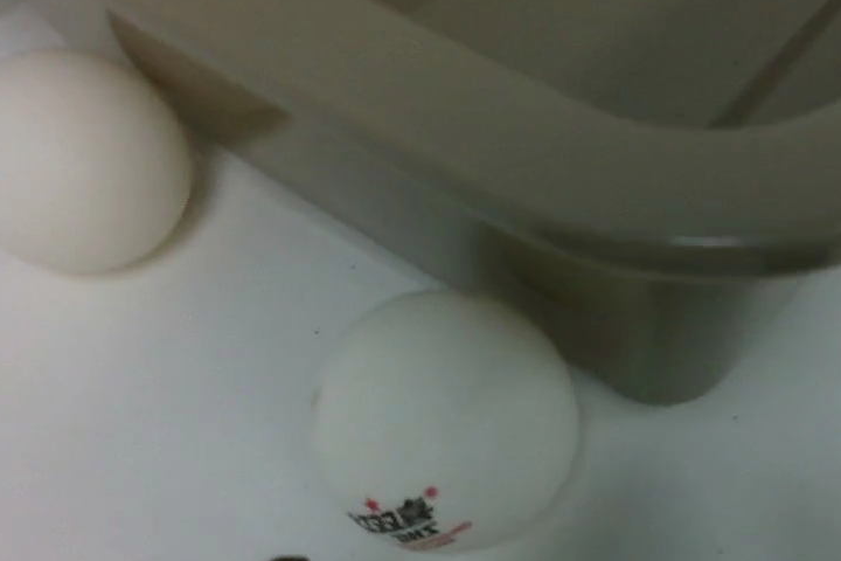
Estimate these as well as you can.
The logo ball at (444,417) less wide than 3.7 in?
yes
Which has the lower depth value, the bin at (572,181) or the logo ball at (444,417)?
the bin
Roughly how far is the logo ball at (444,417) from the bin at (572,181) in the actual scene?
0.059 m
